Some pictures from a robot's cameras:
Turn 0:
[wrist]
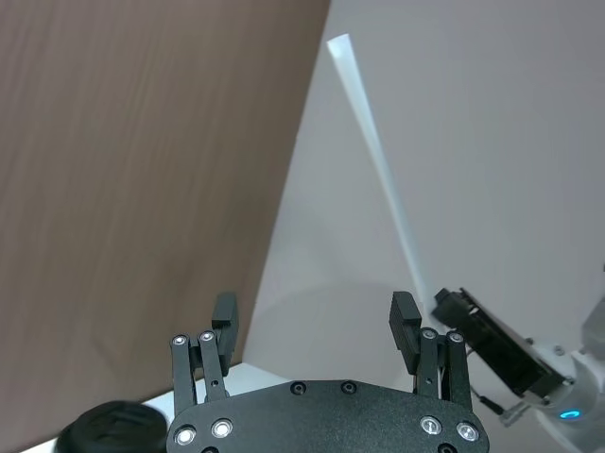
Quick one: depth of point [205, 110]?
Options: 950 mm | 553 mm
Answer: 553 mm
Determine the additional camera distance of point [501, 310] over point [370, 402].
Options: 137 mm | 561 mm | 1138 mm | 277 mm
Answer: 561 mm
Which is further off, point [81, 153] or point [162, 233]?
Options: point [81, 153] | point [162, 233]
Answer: point [162, 233]
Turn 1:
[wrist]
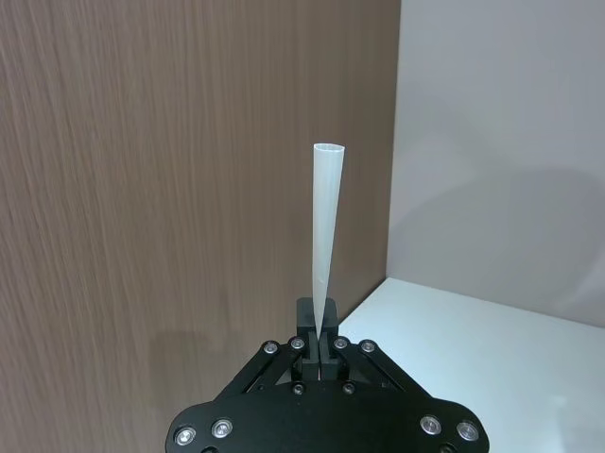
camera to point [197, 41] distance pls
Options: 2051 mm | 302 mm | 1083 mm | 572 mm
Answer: 302 mm
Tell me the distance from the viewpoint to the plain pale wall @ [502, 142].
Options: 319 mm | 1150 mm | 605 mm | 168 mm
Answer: 605 mm
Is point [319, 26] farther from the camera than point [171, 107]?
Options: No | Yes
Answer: Yes
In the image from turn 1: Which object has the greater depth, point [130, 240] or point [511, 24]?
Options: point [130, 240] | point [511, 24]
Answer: point [511, 24]
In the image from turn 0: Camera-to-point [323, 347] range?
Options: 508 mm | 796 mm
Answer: 796 mm
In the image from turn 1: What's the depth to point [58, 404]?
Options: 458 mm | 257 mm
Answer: 257 mm
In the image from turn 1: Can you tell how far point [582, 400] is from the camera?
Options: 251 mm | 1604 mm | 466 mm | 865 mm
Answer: 466 mm
